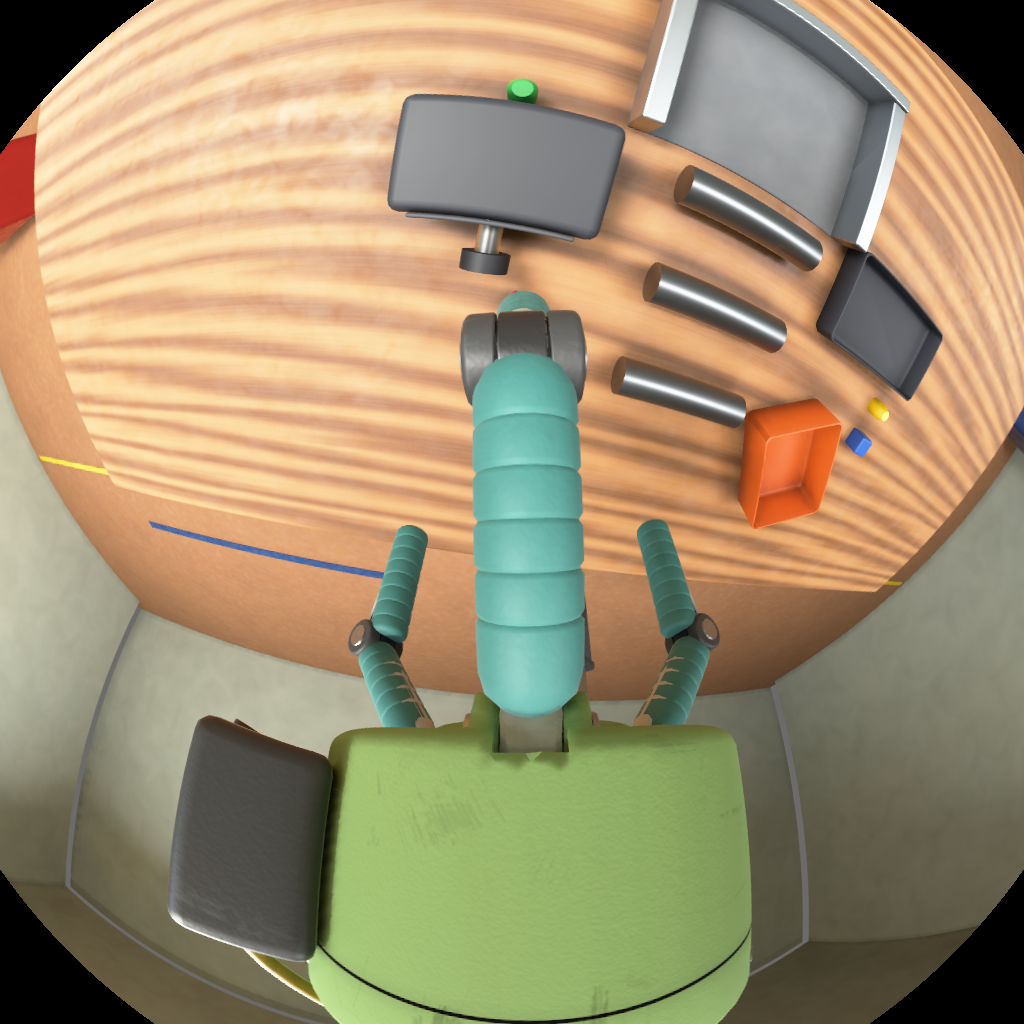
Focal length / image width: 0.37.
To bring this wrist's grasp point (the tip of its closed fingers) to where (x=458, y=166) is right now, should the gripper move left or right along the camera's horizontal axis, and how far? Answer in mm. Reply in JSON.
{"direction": "left", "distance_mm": 43}

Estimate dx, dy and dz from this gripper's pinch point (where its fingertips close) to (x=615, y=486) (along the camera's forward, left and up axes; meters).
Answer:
(0.348, -0.129, 0.021)

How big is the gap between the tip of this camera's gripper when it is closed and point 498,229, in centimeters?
22.7

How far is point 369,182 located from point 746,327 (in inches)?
14.54

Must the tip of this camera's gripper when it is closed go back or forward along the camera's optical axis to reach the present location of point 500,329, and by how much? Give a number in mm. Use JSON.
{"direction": "back", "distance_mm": 88}

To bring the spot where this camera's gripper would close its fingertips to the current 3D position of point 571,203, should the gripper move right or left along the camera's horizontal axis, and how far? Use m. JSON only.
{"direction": "right", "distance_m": 0.035}

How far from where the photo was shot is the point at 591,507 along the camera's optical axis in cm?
50.8

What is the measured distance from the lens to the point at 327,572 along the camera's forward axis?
7.018 feet

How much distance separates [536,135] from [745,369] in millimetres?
322

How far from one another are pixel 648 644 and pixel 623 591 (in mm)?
926

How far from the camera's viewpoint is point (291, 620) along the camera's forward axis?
2.696 m

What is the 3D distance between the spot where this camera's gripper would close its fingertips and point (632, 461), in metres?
0.352

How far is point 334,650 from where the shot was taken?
10.080ft

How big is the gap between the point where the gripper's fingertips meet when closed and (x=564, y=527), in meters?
0.092

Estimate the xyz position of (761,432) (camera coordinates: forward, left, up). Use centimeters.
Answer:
(35.6, -28.3, 9.0)

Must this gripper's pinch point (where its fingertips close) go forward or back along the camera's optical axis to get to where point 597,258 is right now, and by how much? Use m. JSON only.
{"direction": "forward", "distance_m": 0.150}

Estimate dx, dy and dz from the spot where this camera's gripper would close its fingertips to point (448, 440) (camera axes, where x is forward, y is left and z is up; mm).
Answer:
(302, 81, 72)

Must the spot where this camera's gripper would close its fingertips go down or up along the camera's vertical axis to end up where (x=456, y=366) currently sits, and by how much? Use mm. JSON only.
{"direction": "up", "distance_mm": 138}

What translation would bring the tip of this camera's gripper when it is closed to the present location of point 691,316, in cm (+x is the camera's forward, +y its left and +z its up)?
(15.3, -15.8, 16.6)

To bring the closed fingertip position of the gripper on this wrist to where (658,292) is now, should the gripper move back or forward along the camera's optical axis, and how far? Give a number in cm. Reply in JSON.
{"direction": "forward", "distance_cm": 13.3}
